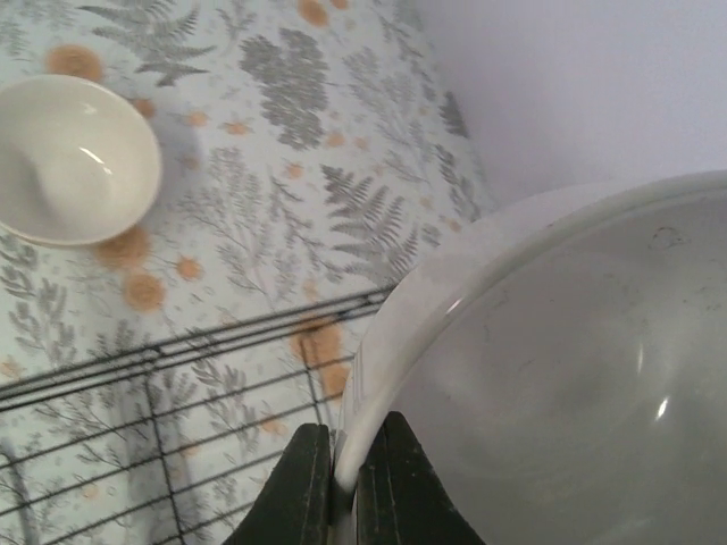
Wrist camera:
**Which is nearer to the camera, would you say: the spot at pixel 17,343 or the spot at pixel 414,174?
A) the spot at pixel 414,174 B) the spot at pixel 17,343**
B

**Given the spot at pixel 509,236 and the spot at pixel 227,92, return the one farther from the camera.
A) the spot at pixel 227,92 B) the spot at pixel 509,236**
A

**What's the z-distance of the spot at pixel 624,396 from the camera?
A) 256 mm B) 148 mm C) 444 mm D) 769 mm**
B

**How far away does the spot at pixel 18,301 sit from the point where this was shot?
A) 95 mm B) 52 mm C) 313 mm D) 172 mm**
C

